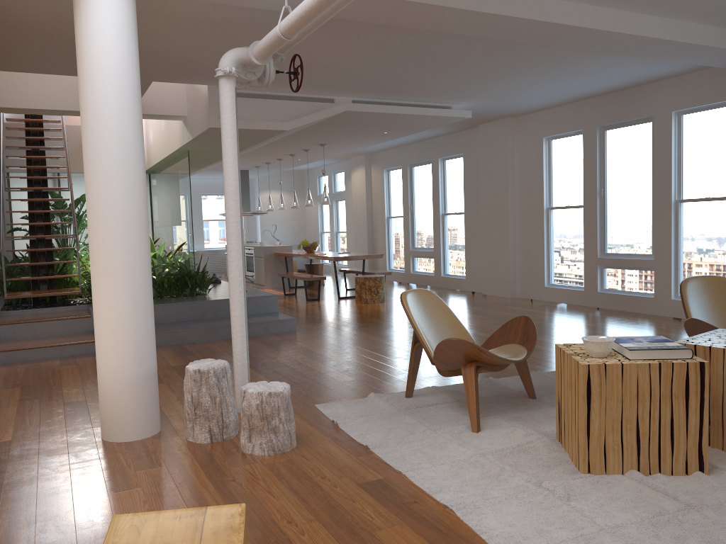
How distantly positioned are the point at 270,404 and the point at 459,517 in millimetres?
1181

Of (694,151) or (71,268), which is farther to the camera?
(71,268)

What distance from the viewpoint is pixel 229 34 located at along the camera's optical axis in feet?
16.2

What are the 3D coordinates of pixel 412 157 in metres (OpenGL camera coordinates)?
(0.96, 2.20, -12.06)

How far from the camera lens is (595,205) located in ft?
26.7

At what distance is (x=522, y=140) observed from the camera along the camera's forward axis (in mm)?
9283

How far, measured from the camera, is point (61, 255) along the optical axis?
896 centimetres

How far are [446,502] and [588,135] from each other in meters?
6.70

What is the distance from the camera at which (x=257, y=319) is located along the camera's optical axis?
23.2 feet

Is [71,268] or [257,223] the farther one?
[257,223]

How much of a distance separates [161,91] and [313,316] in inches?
132

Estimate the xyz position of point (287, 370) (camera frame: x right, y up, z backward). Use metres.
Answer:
(-0.62, -0.81, -5.17)

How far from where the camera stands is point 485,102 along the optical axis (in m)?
8.11

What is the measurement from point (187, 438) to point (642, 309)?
597cm

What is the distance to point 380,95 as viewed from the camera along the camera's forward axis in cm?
749

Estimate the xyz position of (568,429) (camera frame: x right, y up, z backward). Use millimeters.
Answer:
(1000, -766, -3053)

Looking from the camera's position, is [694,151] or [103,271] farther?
[694,151]

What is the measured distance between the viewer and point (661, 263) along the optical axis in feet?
24.0

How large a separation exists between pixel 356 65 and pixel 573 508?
15.3ft

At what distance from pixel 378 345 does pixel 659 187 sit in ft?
12.7

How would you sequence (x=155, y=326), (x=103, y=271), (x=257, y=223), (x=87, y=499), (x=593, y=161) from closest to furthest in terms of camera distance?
(x=87, y=499) → (x=103, y=271) → (x=155, y=326) → (x=593, y=161) → (x=257, y=223)

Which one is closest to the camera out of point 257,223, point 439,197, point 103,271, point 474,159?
point 103,271

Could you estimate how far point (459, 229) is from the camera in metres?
11.0
